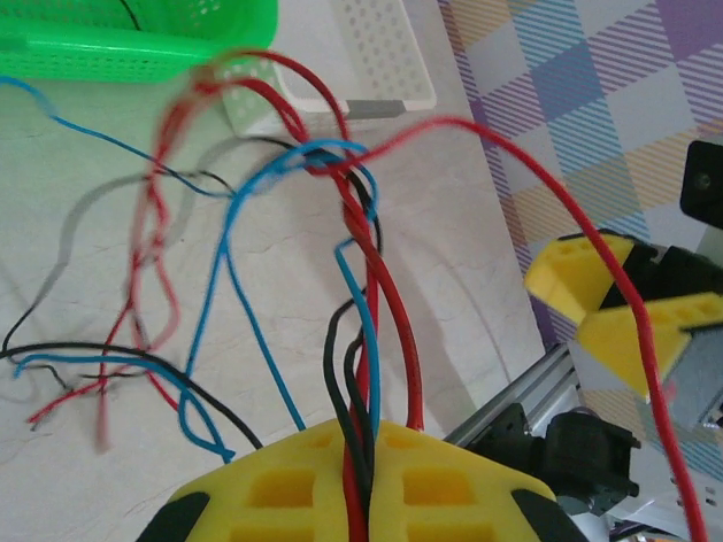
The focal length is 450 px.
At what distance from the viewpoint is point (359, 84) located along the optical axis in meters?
0.511

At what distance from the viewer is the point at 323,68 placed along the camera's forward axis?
477 mm

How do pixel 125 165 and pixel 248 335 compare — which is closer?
pixel 125 165

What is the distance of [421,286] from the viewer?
51.5 centimetres

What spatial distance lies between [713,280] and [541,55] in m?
0.591

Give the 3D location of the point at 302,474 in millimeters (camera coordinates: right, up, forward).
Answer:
(-9, -32, 70)

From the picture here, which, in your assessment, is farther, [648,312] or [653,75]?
[653,75]

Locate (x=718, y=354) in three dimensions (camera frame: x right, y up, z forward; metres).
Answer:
(0.146, -0.034, 0.185)

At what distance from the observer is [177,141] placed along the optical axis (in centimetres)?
34.3

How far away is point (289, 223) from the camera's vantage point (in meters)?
0.402

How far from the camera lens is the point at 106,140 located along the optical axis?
30.5 cm

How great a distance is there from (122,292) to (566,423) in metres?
0.416

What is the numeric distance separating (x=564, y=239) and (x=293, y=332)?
22.2 centimetres

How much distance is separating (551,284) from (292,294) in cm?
21.4

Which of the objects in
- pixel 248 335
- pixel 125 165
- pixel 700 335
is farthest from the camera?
pixel 248 335

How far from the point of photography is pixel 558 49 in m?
0.679

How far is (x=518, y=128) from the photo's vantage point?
2.429 feet

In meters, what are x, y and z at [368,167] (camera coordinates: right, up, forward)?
(0.008, 0.115, 0.498)

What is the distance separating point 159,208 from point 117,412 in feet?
0.462

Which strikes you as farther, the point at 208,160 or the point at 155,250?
the point at 208,160

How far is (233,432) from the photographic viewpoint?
32.3 cm

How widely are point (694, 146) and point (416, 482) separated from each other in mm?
240

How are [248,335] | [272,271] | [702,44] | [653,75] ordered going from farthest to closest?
[653,75] > [702,44] > [272,271] > [248,335]
